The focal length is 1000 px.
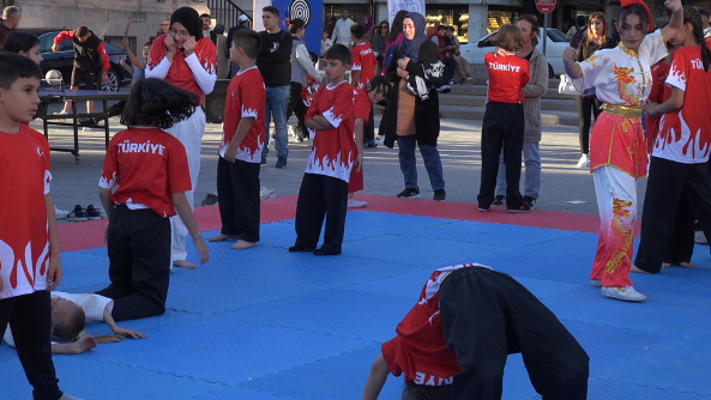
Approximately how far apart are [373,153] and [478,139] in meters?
3.09

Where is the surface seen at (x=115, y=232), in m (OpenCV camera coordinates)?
(-1.38, 0.19, 5.86)

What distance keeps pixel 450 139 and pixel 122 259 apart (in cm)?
1155

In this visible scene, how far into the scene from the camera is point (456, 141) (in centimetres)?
1669

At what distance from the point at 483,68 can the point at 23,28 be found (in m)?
11.8

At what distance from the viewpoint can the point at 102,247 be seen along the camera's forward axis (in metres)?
8.07

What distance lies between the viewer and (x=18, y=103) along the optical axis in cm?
399

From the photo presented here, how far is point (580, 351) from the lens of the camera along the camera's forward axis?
3565 millimetres

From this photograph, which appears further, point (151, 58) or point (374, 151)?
point (374, 151)

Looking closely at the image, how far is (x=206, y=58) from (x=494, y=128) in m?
3.22

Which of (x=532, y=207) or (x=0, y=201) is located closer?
(x=0, y=201)

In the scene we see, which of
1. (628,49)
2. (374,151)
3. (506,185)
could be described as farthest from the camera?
(374,151)

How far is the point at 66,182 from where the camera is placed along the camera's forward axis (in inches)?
446

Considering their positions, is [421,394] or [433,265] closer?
[421,394]

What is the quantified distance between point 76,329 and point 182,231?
206 centimetres

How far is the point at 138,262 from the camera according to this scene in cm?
592

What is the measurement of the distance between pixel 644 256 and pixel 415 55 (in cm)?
427

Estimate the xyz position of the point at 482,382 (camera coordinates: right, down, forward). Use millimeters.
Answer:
(426, 612, 3359)

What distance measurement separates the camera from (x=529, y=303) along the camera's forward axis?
3.53 meters

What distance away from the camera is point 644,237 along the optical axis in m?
7.15

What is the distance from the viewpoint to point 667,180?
6.96 m

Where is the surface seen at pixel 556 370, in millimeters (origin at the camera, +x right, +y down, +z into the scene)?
(706, 599, 3503)

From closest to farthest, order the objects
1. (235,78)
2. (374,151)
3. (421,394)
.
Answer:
(421,394), (235,78), (374,151)
